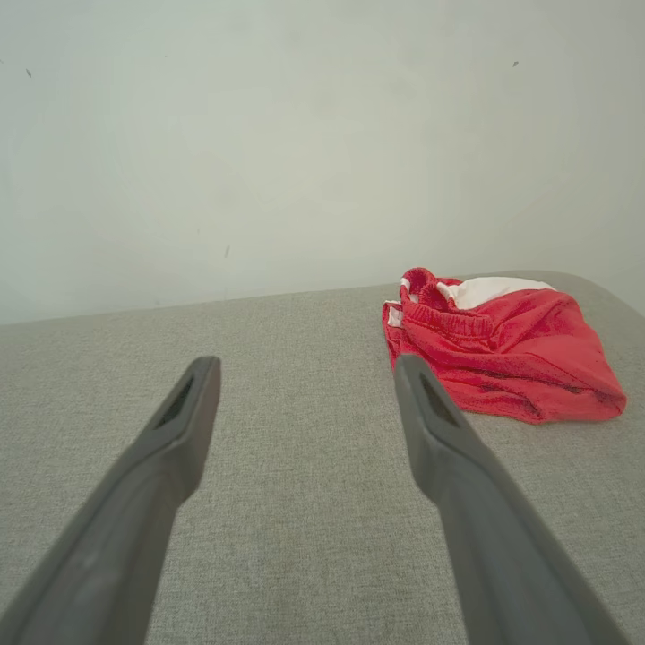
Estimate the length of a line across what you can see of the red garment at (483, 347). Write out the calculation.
Real span ~ 16.2 cm
Opposite edges: (384, 331), (608, 367)
Span in the image = sqrt((608 - 384)**2 + (367 - 331)**2) = 227 px
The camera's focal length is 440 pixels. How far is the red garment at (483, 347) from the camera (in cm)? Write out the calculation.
Distance = focal length * real span / span in the image = 440 * 16.2 / 227 = 31.4 cm
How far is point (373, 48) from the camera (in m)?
0.49
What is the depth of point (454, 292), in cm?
37.0
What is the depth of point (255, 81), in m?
0.50
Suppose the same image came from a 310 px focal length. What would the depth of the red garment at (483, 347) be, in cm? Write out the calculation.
Distance = focal length * real span / span in the image = 310 * 16.2 / 227 = 22.1 cm
